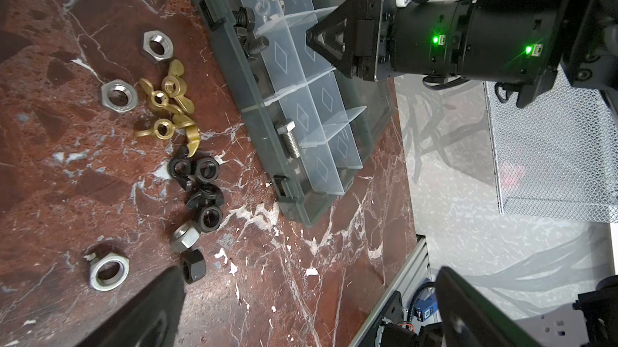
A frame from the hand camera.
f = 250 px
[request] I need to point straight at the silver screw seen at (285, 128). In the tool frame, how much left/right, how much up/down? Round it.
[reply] Left by 3 centimeters, down by 4 centimeters
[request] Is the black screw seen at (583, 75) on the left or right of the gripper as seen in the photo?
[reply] Right
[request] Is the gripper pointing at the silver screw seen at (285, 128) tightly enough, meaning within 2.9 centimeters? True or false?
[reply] False
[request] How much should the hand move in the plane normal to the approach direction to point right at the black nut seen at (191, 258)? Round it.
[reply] Left by 11 centimeters, down by 10 centimeters
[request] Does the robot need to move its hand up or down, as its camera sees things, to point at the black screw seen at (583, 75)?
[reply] Up
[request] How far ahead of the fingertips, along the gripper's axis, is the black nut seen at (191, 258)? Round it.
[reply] Roughly 10 centimeters
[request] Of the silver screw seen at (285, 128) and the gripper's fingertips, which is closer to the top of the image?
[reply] The silver screw seen at (285, 128)
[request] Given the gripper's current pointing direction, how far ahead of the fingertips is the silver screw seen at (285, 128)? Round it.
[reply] Roughly 23 centimeters
